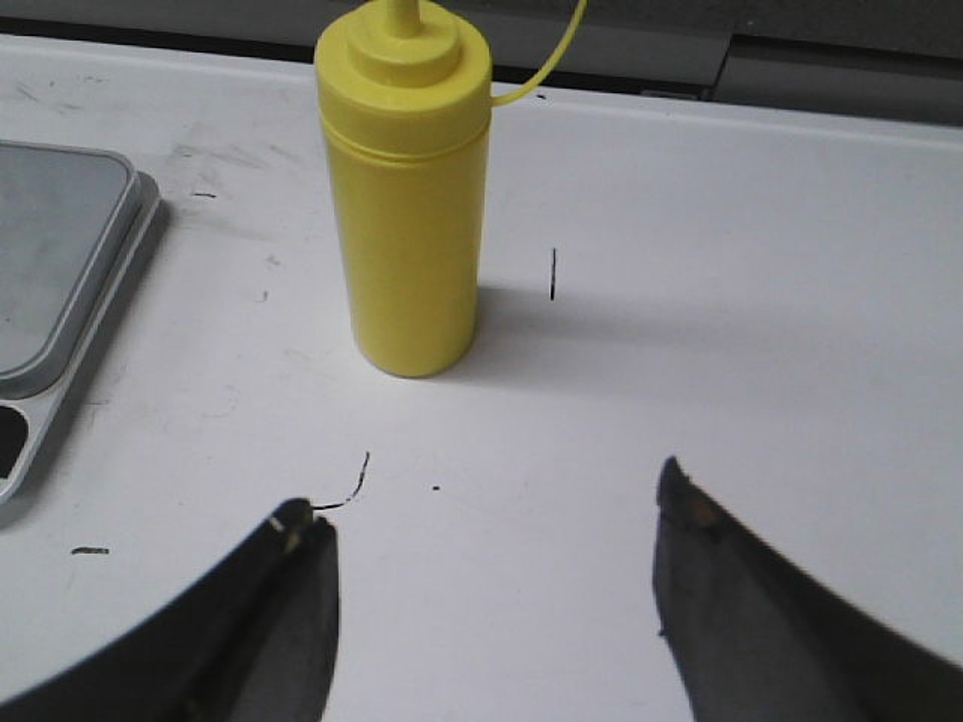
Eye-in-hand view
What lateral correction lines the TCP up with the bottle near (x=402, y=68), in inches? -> Should be 1.1 inches left.
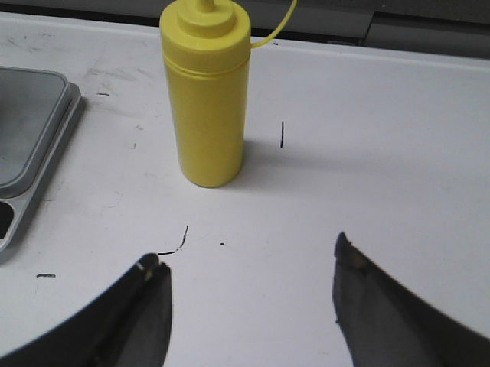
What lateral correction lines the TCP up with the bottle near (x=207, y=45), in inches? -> Should be 1.0 inches left.
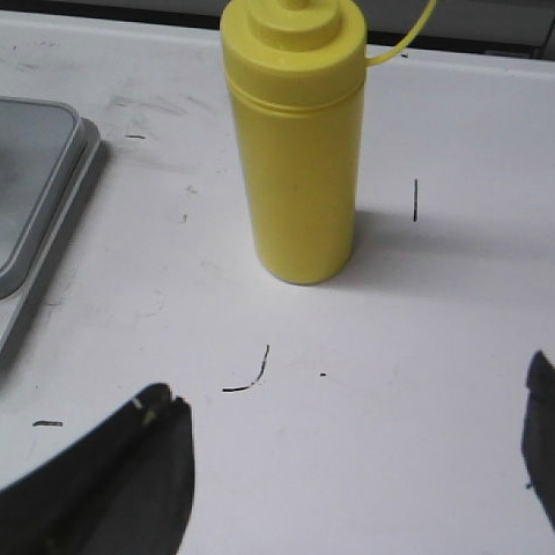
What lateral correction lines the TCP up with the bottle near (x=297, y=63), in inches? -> Should be 0.8 inches left.
